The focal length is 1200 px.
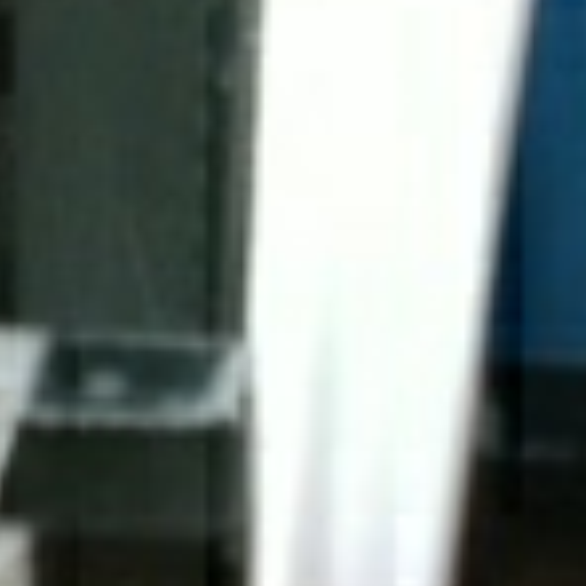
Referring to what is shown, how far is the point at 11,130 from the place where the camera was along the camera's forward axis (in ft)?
1.290

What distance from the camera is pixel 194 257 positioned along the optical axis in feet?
0.462

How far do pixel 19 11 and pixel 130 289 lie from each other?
82 mm

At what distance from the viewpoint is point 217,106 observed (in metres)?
0.125

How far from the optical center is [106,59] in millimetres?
169

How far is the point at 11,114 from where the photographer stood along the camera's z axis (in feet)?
1.278

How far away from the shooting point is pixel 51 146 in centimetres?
20.9

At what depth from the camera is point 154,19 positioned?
14.7 centimetres

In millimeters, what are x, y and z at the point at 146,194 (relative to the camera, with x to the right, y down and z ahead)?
(-19, -13, 158)

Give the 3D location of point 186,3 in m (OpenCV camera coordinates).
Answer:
(-0.012, -0.033, 0.136)

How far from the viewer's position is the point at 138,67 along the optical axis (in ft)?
0.510

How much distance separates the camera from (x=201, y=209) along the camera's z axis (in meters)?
0.137

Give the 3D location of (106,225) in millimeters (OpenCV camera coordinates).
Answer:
(-28, -10, 179)
